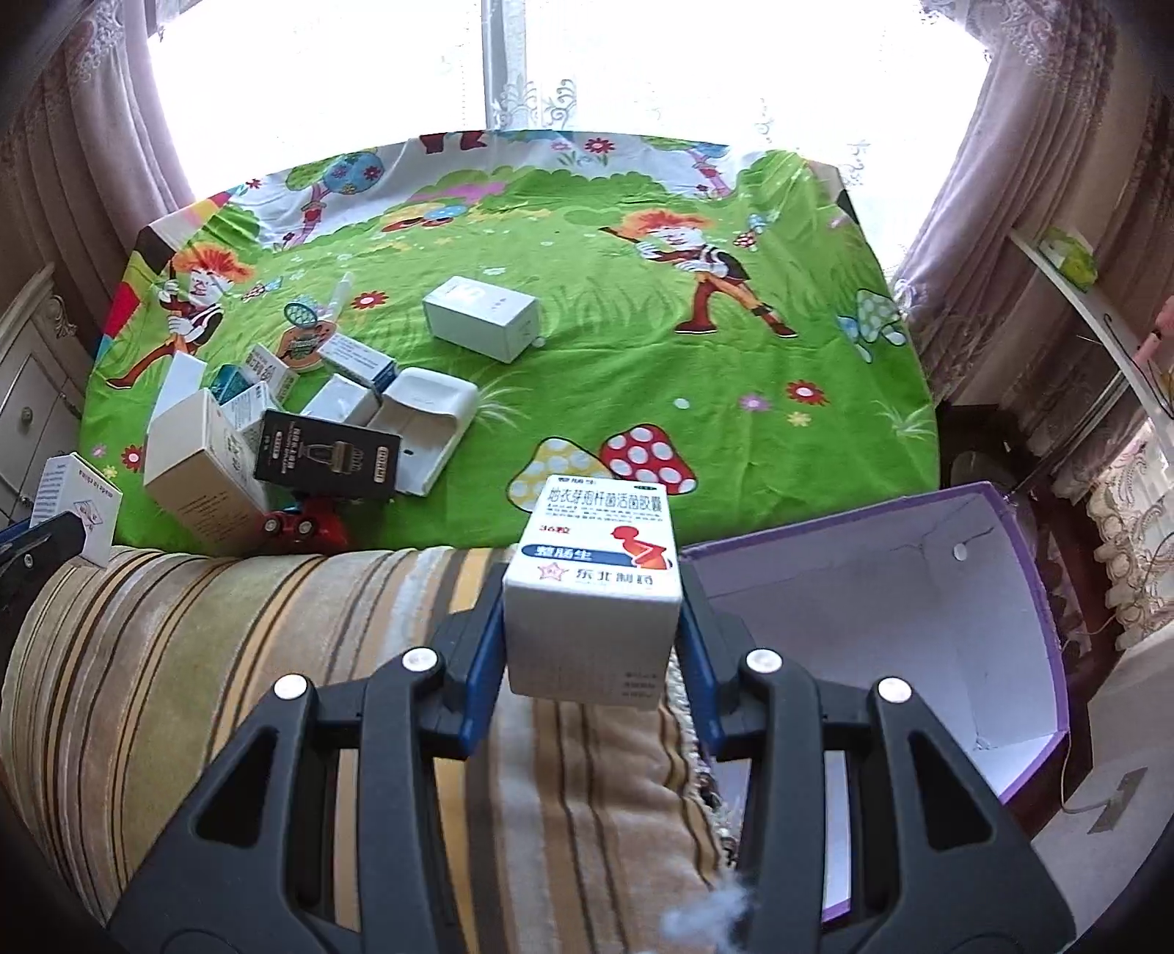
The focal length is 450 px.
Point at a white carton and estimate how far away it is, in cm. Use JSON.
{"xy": [593, 577], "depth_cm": 10.0}
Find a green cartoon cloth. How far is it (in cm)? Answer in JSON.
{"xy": [715, 303], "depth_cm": 39.7}
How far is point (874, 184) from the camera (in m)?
0.674
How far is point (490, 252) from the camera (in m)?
0.439
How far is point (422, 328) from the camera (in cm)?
35.9
